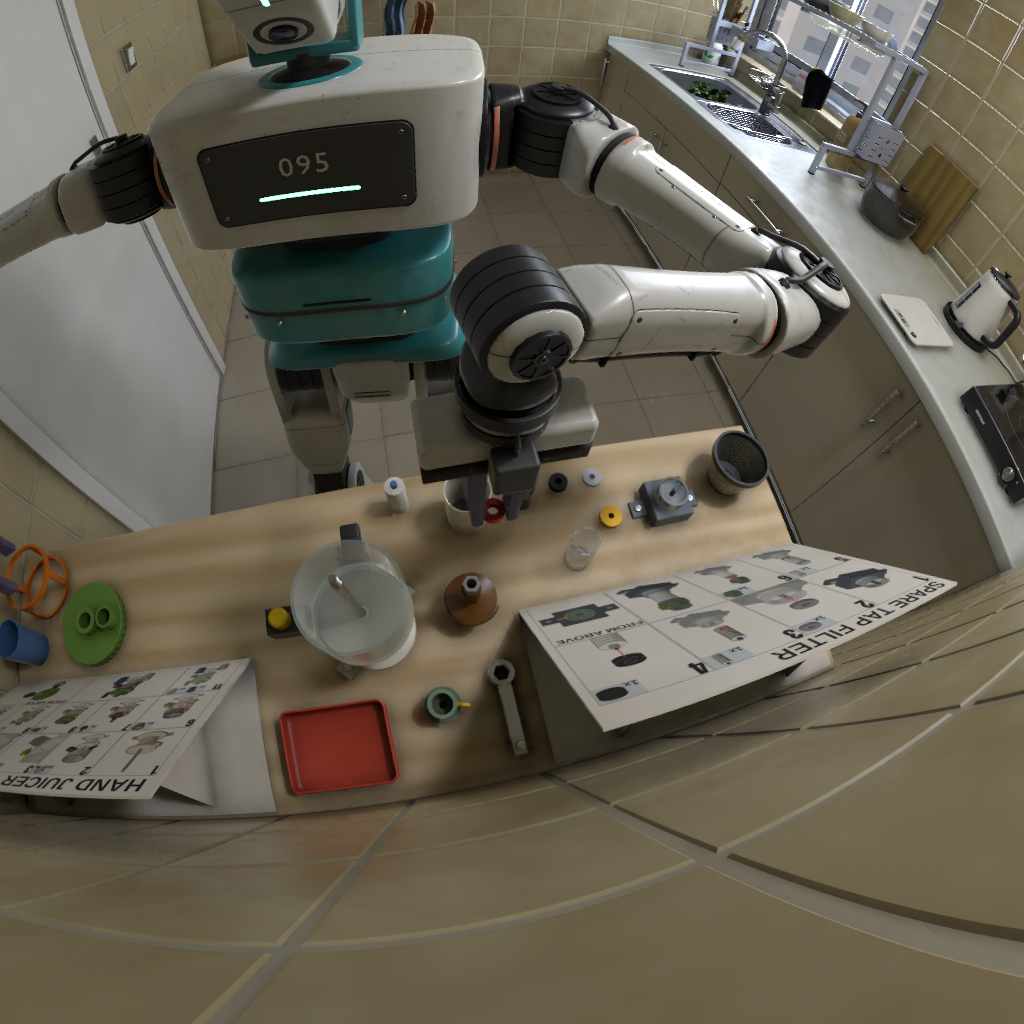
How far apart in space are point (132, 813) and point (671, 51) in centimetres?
326.5

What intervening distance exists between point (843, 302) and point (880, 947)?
45.2 centimetres

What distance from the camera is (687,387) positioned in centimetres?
185.7

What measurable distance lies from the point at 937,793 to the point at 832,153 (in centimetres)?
210.8

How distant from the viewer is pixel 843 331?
1154mm

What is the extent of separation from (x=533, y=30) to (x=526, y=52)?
124mm

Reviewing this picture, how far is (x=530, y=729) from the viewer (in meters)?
0.57

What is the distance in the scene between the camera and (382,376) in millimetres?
787

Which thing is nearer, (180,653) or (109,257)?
(180,653)

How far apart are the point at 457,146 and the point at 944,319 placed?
1455 mm

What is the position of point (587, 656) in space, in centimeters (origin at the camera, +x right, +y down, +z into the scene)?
(6.9, 13.2, 45.6)

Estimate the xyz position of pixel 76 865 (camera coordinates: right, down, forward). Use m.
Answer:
(-0.307, 0.249, 0.209)

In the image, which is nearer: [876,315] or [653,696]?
[653,696]

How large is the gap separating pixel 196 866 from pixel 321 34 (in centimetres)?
62.9

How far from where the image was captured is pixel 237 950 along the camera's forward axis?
0.400 feet

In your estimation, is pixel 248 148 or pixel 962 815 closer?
pixel 962 815

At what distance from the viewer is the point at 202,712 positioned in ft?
1.37

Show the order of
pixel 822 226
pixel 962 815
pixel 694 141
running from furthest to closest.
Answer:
pixel 694 141
pixel 822 226
pixel 962 815

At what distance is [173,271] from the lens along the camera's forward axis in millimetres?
1259

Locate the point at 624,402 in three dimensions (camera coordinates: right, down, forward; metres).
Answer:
(0.403, -0.392, 1.797)

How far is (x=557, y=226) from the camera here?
2217 millimetres

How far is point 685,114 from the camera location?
1.49 m

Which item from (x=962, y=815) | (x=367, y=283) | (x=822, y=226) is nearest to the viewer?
(x=962, y=815)
